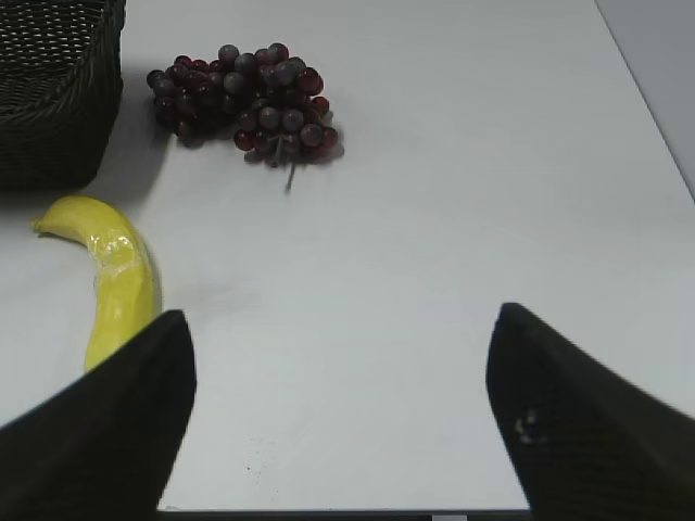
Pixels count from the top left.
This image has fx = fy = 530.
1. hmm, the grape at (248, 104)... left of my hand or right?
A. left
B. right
A. left
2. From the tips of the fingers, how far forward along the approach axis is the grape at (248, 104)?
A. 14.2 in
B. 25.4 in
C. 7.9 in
A. 14.2 in
